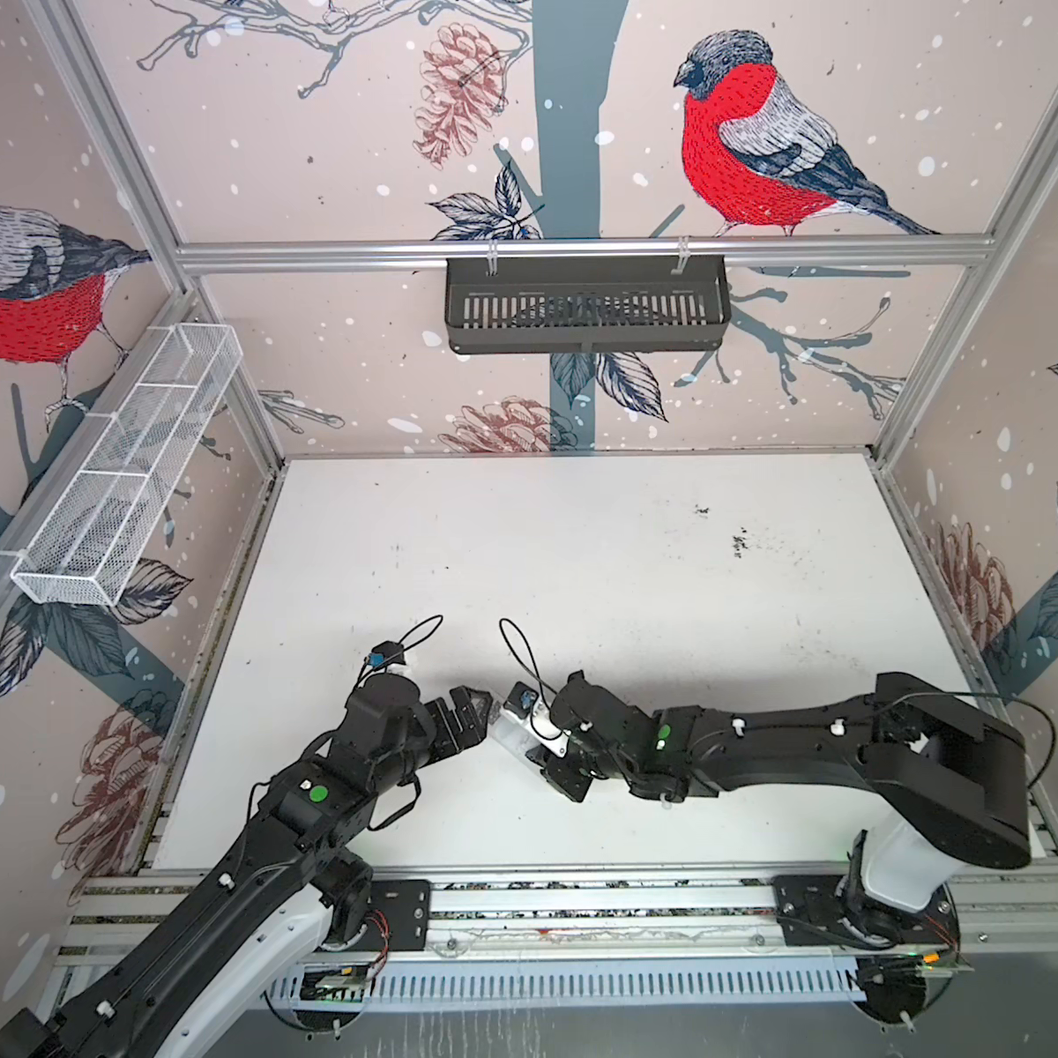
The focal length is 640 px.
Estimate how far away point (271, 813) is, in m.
0.561
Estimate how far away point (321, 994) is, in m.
0.729
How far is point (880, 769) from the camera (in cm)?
45.1
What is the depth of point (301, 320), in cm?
107.8
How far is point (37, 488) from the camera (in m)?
0.713
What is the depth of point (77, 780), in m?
0.778
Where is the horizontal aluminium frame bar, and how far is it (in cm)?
(872, 253), 94.4 cm
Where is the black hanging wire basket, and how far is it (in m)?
(491, 303), 0.979 m
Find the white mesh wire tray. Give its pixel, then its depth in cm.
(85, 548), 72.2 cm
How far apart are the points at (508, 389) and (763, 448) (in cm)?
53.0
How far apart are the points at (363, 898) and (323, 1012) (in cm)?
14.8
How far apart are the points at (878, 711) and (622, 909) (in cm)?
44.9
